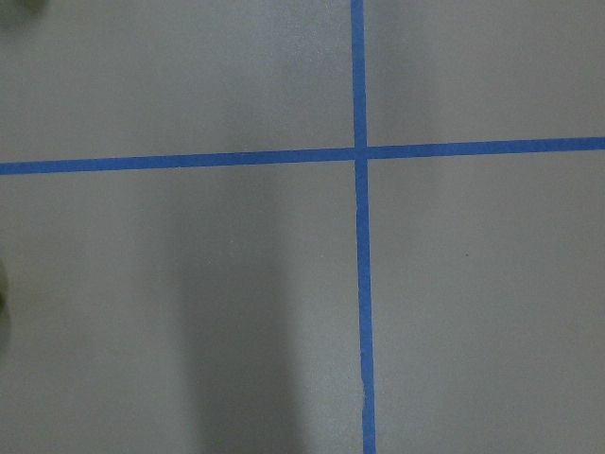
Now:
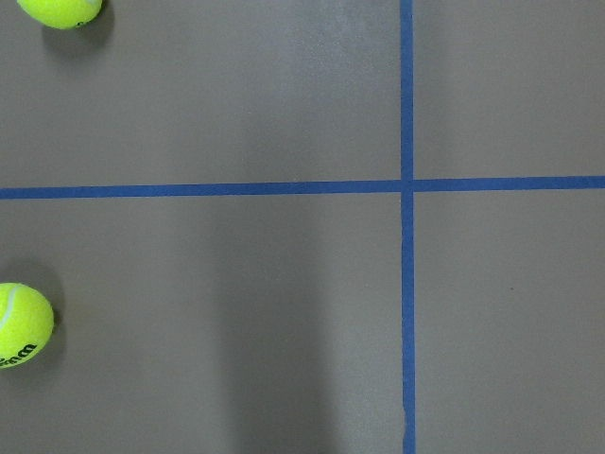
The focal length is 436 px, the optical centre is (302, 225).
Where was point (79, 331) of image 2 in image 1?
[25, 314]
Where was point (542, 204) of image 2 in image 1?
[495, 169]
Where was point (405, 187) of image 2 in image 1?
[358, 155]
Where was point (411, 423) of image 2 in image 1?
[370, 394]
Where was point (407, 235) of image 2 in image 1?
[362, 204]
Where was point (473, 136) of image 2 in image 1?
[425, 101]
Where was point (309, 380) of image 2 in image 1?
[266, 355]
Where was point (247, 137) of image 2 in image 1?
[195, 107]
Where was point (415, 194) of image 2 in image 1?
[369, 162]
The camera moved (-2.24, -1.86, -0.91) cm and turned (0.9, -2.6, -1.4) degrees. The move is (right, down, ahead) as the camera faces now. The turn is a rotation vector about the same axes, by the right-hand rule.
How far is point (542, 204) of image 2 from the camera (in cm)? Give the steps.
In image 1: (495, 169)
Lens distortion: small
Corrected for the turn = (495, 169) rotated by (-0.9, 2.6, 1.4) degrees = (520, 180)
Parallax in y = 180 - 204 = -24 px
Pixels from centre = 180 - 225 = -45 px
Depth = (focal length * move down - pixels from centre * move ahead) / parallax = (436 * (-1.86) - (-45) * (-0.91)) / (-24) = (-810.96 - 40.95) / (-24) = -851.91 / (-24) = 35.5 cm
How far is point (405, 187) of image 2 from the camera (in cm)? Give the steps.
In image 1: (358, 155)
Lens distortion: small
Corrected for the turn = (358, 155) rotated by (-0.9, 2.6, 1.4) degrees = (380, 163)
Parallax in x = 380 - 405 = -25 px
Pixels from centre = 380 - 302 = 78 px
Depth = (focal length * move right - pixels from centre * move ahead) / parallax = (436 * (-2.24) - 78 * (-0.91)) / (-25) = (-976.64 - (-70.98)) / (-25) = -905.66 / (-25) = 36.2 cm
